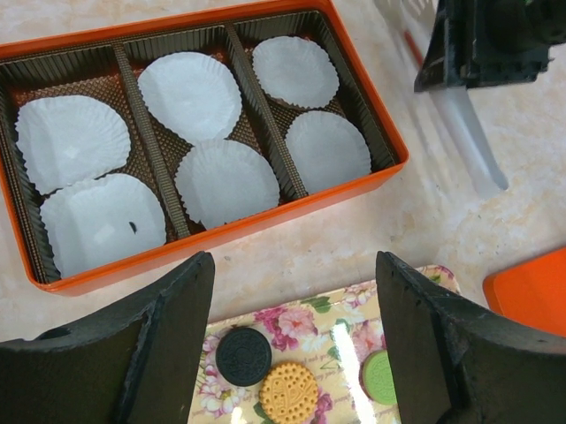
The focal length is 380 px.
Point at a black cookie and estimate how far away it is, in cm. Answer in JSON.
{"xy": [244, 351], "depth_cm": 31.4}
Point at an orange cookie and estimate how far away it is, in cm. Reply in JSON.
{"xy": [288, 393], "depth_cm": 31.2}
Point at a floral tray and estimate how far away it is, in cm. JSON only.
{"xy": [322, 330], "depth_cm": 34.3}
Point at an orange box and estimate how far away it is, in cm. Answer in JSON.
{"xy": [302, 18], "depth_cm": 40.1}
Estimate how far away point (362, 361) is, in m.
0.342
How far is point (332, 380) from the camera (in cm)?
33.2
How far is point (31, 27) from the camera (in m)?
0.368
